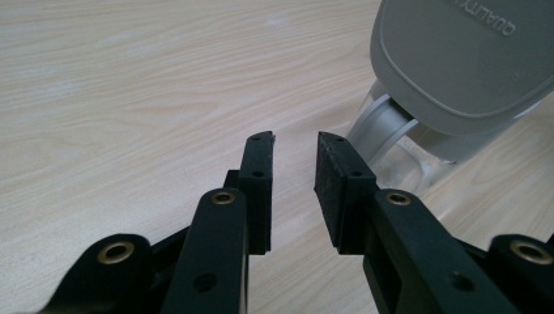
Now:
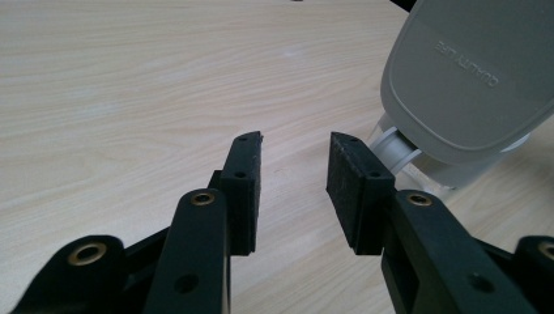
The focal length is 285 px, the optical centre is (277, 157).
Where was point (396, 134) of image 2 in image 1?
[389, 102]
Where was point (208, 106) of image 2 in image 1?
[183, 82]
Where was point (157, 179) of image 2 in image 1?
[125, 165]
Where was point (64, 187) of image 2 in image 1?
[17, 178]
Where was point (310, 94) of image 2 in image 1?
[296, 65]
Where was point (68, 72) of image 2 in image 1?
[20, 48]
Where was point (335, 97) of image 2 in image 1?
[324, 67]
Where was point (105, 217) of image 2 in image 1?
[65, 210]
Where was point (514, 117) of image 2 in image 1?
[533, 73]
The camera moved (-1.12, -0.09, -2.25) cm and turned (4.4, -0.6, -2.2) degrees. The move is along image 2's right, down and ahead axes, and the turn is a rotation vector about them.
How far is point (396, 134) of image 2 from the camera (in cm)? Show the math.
Match in image 1: (389, 102)
Lens distortion: small
With the camera's turn undone = (389, 102) rotated by (-4.4, 0.6, 2.2) degrees = (393, 129)
Shift in y = 129 - 134 = -5 px, too small to triangulate
Depth ≈ 17.0 cm
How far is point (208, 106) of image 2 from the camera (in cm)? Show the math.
Match in image 1: (183, 82)
Lens distortion: small
With the camera's turn undone = (183, 82) rotated by (-4.4, 0.6, 2.2) degrees = (190, 102)
Shift in x = 190 - 208 = -18 px
Pixels from centre = 190 - 277 = -87 px
Depth = (focal length × move right - pixels from centre × move ahead) / shift = (285 × (-1.12) - (-87) × (-2.25)) / (-18) = (-319.2 - 195.75) / (-18) = -514.95 / (-18) = 28.6 cm
